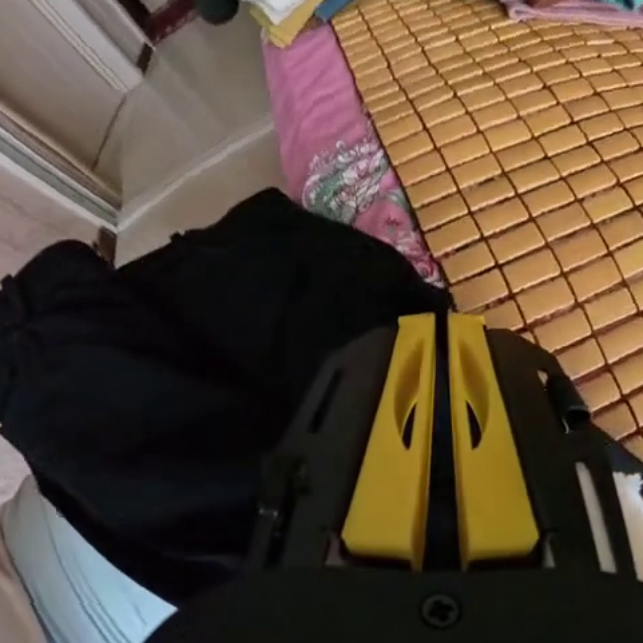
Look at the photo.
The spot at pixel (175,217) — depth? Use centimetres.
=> I'd say 131.8 centimetres.
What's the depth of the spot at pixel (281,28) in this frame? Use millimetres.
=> The spot at pixel (281,28) sits about 437 millimetres away.
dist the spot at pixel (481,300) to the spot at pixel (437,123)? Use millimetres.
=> About 178 millimetres.
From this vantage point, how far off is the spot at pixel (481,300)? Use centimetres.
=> Close to 24.7 centimetres.
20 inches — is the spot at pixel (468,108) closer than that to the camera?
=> yes
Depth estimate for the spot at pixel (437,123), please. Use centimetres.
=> About 30.5 centimetres.
